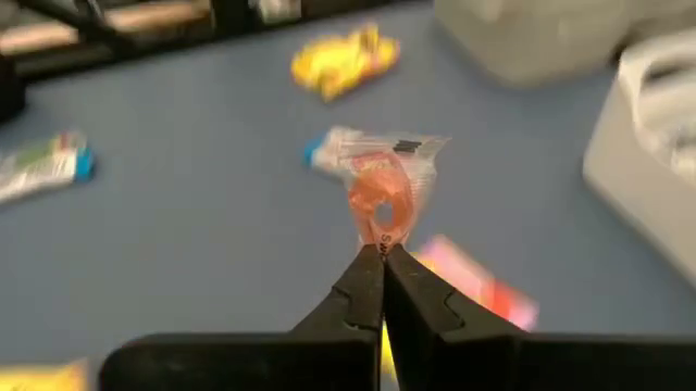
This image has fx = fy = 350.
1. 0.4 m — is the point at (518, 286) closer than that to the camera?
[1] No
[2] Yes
[2]
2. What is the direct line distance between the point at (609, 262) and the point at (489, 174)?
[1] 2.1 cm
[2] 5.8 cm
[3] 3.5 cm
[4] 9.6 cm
[4]
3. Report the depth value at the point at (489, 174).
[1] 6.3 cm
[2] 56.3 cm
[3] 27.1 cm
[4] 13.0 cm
[3]
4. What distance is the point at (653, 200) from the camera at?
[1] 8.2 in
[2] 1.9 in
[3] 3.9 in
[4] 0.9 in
[1]
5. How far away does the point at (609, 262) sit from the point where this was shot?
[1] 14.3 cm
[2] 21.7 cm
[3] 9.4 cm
[2]
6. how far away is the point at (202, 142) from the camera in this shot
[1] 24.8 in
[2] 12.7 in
[2]
